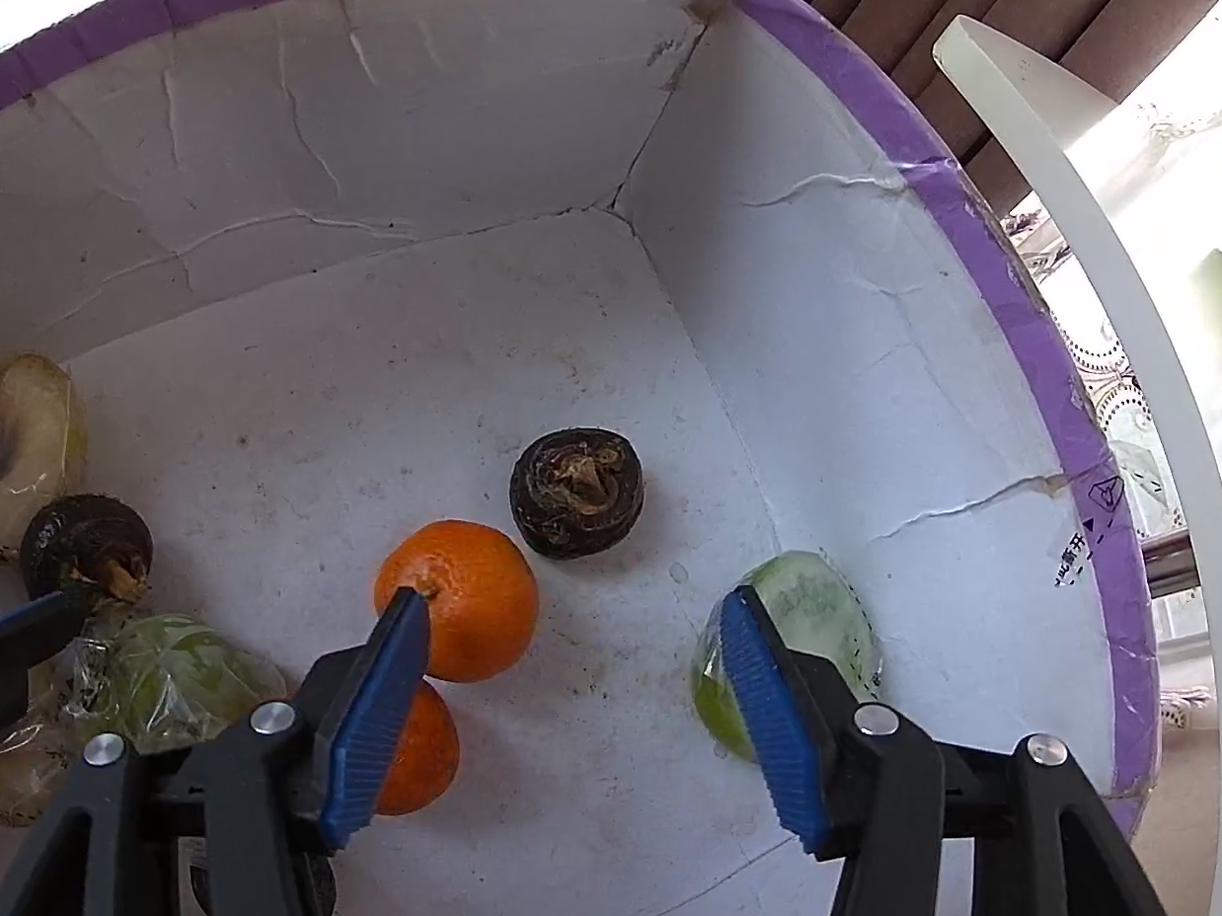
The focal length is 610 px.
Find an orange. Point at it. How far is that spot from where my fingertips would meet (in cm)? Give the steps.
Where the fingertips would meet: at (582, 618), depth ≈ 12.9 cm
Orange: at (475, 581), depth ≈ 13.5 cm
Ahead = object depth - fingertip depth = 13.5 - 12.9 = 0.6 cm
Right of the fingertips ≈ -2.4 cm
Down from the fingertips ≈ -0.7 cm
Total distance = sqrt(ahead^2 + right^2 + down^2) = sqrt(0.6^2 + (-2.4)^2 + (-0.7)^2) = 2.6 cm
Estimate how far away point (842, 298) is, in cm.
15.4
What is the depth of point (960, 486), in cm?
13.8
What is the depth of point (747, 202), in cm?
17.0
